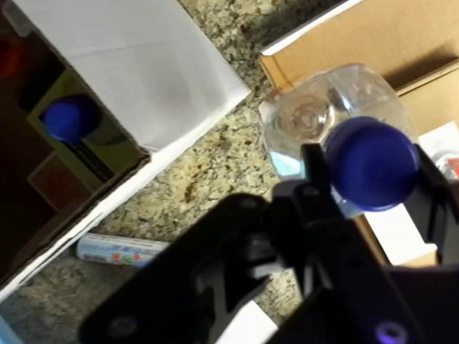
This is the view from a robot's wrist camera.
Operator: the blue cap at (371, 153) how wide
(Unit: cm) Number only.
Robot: 3.4
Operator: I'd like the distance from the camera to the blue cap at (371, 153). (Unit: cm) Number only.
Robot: 14.4
